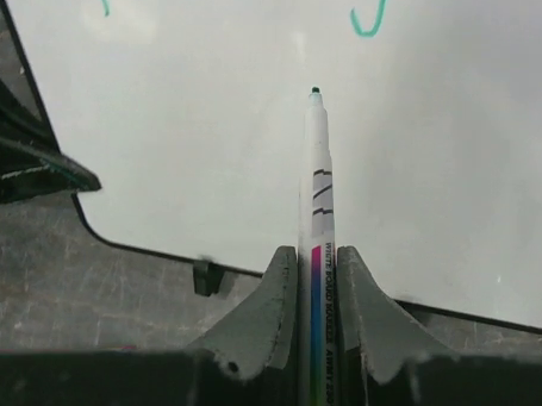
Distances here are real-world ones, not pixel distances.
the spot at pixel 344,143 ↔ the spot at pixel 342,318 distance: 8.1 in
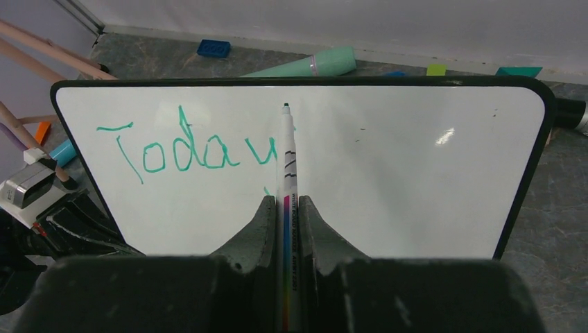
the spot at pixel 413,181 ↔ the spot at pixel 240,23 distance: 18.6 in
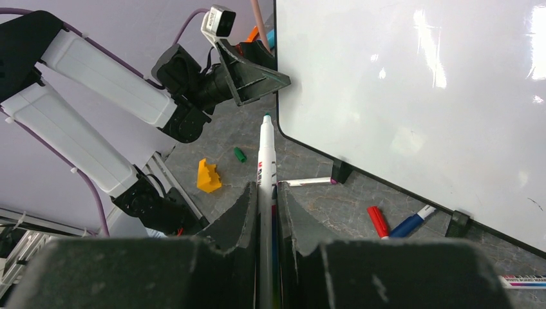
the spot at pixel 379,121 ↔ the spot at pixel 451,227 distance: 5.1 in
